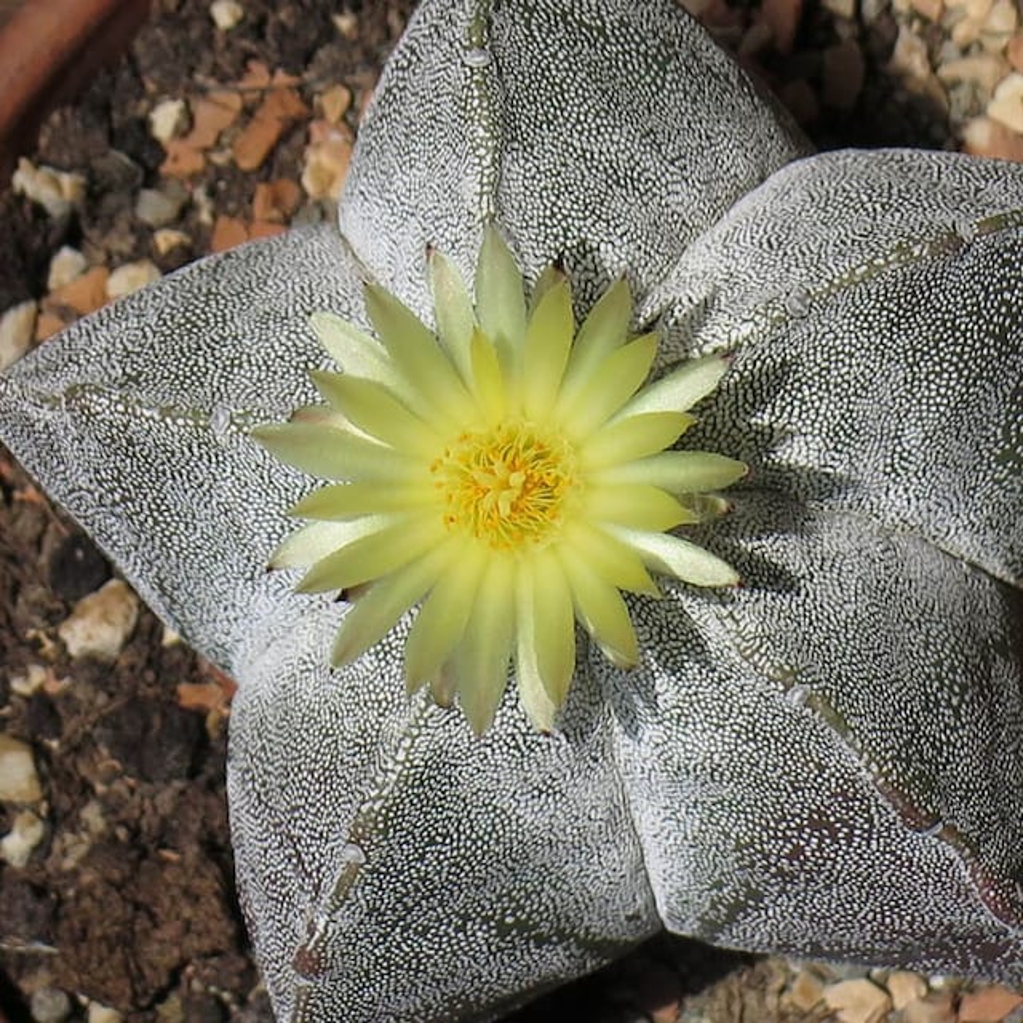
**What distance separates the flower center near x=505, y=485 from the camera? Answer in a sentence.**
Seen from the camera, the flower center near x=505, y=485 lies at a depth of 0.224m.

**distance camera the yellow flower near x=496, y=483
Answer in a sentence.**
Measured from the camera, the yellow flower near x=496, y=483 is 0.224m away.

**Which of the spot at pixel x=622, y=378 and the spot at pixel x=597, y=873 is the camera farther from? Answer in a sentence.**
Measured from the camera, the farther of the spot at pixel x=622, y=378 and the spot at pixel x=597, y=873 is the spot at pixel x=597, y=873.

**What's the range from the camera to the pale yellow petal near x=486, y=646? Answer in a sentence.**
Relative to the camera, the pale yellow petal near x=486, y=646 sits at a depth of 0.227m.

